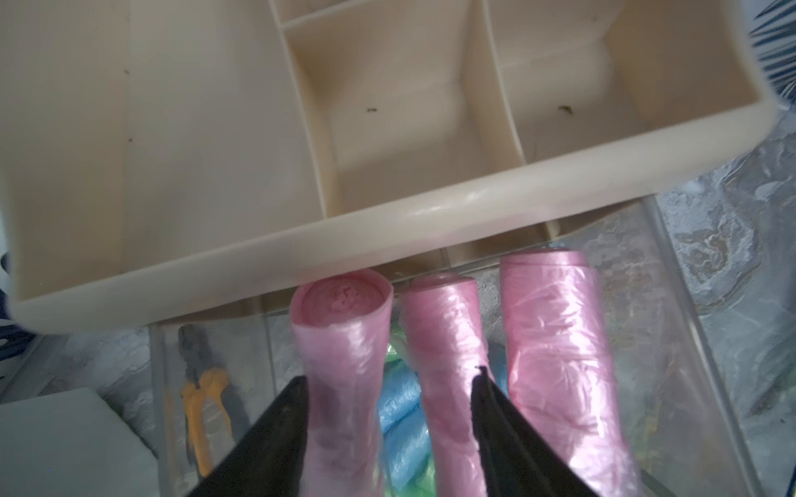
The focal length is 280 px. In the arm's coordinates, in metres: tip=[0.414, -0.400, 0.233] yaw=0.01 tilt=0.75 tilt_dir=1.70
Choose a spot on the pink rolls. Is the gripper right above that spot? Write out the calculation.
Pink rolls: pixel (339, 366)
Going straight down, the gripper lands at: (414, 342)
Error right in the image ≈ -0.015 m
Error up in the image ≈ 0.009 m (measured parallel to the ground, though from here the point appears below the landing spot)
Image right, in the arm's axes = (cos(yaw), sin(yaw)) = (cos(0.01), sin(0.01)) = (1.000, 0.010)
Image up, in the arm's axes = (-sin(yaw), cos(yaw)) = (-0.010, 1.000)
Move = error right × image right + error up × image up = -0.015 × (1.000, 0.010) + 0.009 × (-0.010, 1.000) = (-0.015, 0.009) m
Goal = tip + move = (0.414, -0.400) + (-0.015, 0.009) = (0.399, -0.391) m
Distance to move = √((-0.015)² + 0.009²) = 0.017 m
Lined up (within 0.02 m)? 0.017 < 0.02, so yes
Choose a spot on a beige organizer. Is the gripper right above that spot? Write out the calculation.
Beige organizer: pixel (172, 151)
Going straight down, the gripper lands at: (414, 342)
Error right in the image ≈ -0.083 m
Error up in the image ≈ 0.081 m
Image right, in the arm's axes = (cos(yaw), sin(yaw)) = (cos(0.01), sin(0.01)) = (1.000, 0.010)
Image up, in the arm's axes = (-sin(yaw), cos(yaw)) = (-0.010, 1.000)
Move = error right × image right + error up × image up = -0.083 × (1.000, 0.010) + 0.081 × (-0.010, 1.000) = (-0.084, 0.080) m
Goal = tip + move = (0.414, -0.400) + (-0.084, 0.080) = (0.330, -0.320) m
Distance to move = √((-0.084)² + 0.080²) = 0.116 m
Lined up (within 0.02 m)? 0.116 ≥ 0.02, so no
